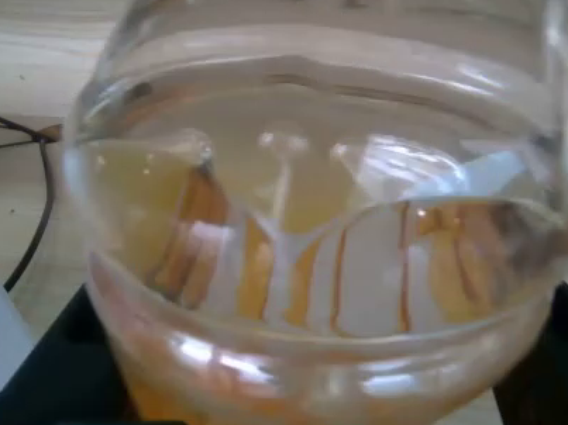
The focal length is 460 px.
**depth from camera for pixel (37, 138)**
approx. 48.7 centimeters

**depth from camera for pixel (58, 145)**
approx. 46.5 centimeters

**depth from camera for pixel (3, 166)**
approx. 44.0 centimeters

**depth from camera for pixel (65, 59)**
approx. 48.7 centimeters

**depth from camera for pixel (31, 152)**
approx. 46.2 centimeters

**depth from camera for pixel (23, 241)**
approx. 34.1 centimeters

